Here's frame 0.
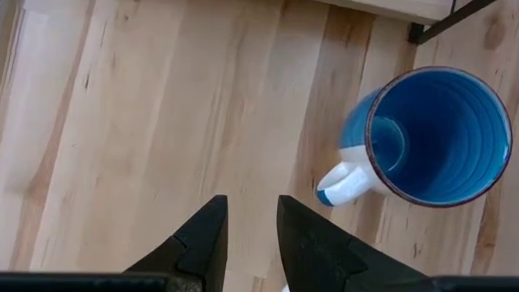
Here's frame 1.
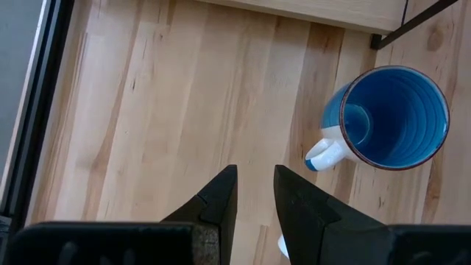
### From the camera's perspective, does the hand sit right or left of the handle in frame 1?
Left

